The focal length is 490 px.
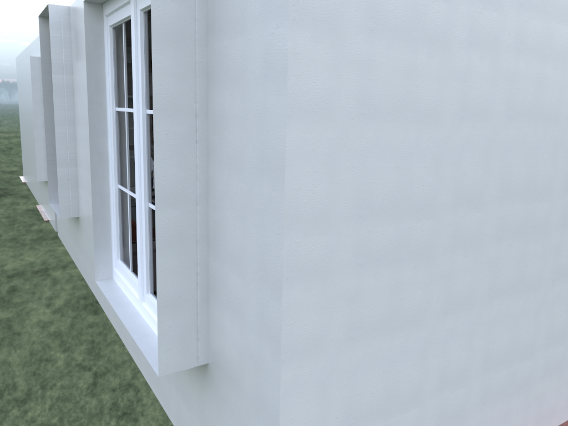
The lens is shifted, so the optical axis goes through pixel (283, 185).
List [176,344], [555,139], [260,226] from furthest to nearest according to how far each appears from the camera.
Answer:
[555,139], [176,344], [260,226]

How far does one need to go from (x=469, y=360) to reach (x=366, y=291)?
2.94ft

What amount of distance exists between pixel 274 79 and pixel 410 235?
36.5 inches

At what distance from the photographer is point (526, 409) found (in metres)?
2.93

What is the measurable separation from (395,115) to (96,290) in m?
4.08

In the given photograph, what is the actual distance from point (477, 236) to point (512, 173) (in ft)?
1.27

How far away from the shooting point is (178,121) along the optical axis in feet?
7.40

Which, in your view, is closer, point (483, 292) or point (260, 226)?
point (260, 226)

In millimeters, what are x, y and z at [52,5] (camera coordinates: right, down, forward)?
(-2441, -1905, 5189)

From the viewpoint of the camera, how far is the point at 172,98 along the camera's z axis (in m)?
2.23

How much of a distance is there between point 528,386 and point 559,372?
0.33 metres

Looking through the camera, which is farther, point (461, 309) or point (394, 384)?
point (461, 309)

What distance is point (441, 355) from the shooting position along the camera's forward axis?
2.42m

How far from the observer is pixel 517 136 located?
2478 mm

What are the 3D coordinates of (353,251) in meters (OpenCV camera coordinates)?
(0.28, 0.27, 2.00)

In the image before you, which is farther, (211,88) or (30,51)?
(30,51)

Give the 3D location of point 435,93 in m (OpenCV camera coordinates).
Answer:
(0.65, -0.40, 2.12)

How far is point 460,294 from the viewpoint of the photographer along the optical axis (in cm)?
242

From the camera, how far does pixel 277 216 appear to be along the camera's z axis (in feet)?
6.04

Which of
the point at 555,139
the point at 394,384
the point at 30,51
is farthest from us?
the point at 30,51

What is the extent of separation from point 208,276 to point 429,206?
112cm

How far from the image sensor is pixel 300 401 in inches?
77.8

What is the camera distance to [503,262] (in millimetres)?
2576
